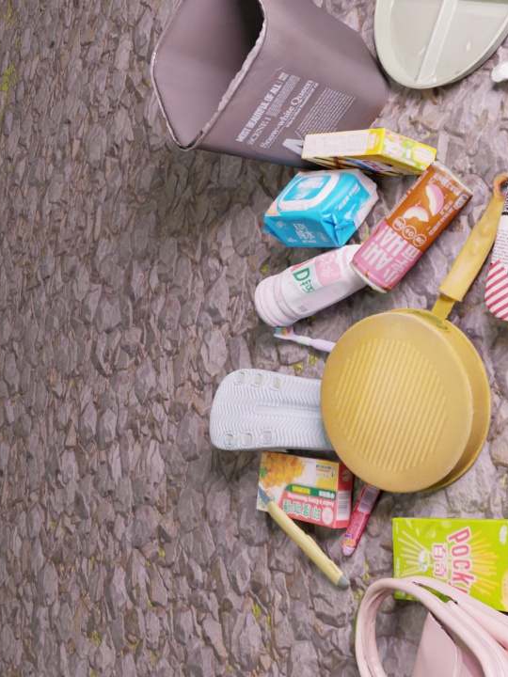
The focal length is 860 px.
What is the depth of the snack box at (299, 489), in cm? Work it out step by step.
Edges: (258, 483), (352, 497)
Actual size ≈ 11.7 cm
Apparent size = sqrt((352 - 258)^2 + (497 - 483)^2) = 95 px
Depth = focal length * actual size / apparent size = 860 * 11.7 / 95 = 105.9 cm
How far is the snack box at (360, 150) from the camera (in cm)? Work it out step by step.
Edges: (302, 143), (436, 158)
Actual size ≈ 15.6 cm
Apparent size = sqrt((436 - 302)^2 + (158 - 143)^2) = 135 px
Depth = focal length * actual size / apparent size = 860 * 15.6 / 135 = 99.4 cm
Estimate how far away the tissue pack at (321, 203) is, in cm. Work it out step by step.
Edges: (267, 209), (371, 209)
Actual size ≈ 12.7 cm
Apparent size = 371 - 267 = 104 px
Depth = focal length * actual size / apparent size = 860 * 12.7 / 104 = 105.0 cm
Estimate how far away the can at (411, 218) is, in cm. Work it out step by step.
Edges: (455, 175), (364, 281)
Actual size ≈ 15.1 cm
Apparent size = sqrt((455 - 364)^2 + (281 - 175)^2) = 140 px
Depth = focal length * actual size / apparent size = 860 * 15.1 / 140 = 92.8 cm
